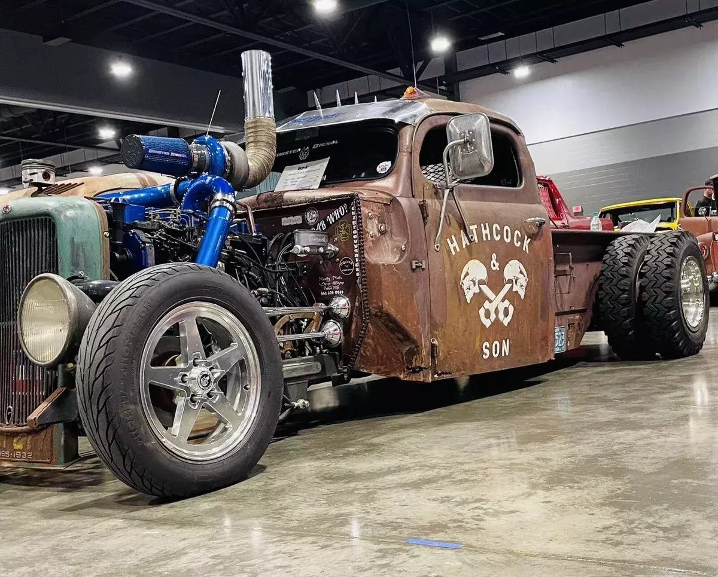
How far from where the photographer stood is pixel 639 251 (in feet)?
20.1

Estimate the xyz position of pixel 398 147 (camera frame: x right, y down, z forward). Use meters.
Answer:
(0.23, -0.80, 4.52)

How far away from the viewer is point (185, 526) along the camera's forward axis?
2.54m

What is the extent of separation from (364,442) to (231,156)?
1658 millimetres

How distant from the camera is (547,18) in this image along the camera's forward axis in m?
17.7

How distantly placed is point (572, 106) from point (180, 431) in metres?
17.3

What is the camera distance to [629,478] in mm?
2756

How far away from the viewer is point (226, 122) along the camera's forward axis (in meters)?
17.4

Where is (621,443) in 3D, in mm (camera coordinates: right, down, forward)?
(1097, 651, 3328)

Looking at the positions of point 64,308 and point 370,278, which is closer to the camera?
point 64,308

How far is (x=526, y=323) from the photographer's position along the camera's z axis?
502 centimetres

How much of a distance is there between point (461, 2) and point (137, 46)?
6.53 m

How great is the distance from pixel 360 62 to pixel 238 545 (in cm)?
1764

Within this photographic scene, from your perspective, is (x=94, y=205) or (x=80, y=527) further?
(x=94, y=205)

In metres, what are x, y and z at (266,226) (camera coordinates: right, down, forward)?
(-0.52, -0.35, 4.51)

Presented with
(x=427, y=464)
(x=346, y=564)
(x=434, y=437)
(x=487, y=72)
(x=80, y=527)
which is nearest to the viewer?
(x=346, y=564)

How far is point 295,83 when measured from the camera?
1978 cm

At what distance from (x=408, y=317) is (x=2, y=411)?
201 cm

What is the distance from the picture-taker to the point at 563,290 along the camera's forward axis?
18.8 ft

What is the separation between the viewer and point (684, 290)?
20.7 ft

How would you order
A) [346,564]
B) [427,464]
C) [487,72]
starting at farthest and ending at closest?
[487,72], [427,464], [346,564]

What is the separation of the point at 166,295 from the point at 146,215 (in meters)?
1.13

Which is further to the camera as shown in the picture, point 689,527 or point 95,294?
point 95,294
